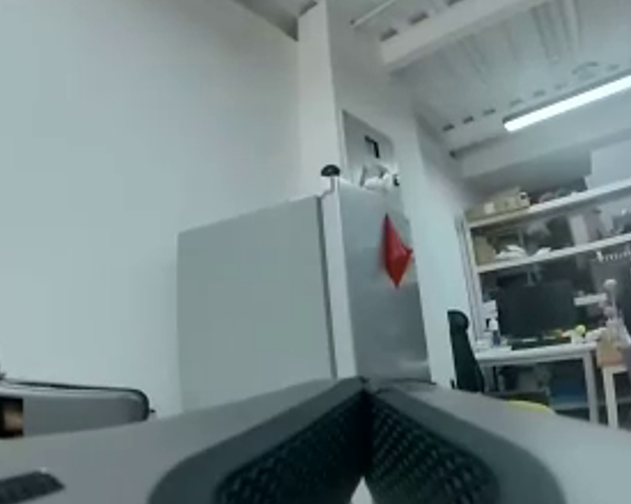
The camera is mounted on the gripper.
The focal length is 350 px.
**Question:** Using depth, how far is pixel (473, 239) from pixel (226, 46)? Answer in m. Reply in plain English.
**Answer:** About 2.70 m apart.

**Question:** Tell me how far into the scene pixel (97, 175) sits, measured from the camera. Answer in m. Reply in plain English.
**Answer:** Depth: 0.93 m.

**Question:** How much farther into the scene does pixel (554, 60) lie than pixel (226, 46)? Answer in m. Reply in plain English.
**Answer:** By about 0.73 m.

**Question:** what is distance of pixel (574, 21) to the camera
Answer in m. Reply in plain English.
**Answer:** About 1.37 m.

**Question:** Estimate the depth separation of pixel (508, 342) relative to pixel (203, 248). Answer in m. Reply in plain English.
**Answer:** 1.54 m more distance.

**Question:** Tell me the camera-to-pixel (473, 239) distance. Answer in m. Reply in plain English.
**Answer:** Estimated at 3.08 m.

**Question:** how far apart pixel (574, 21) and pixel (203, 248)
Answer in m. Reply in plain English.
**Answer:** Somewhere around 2.24 m.

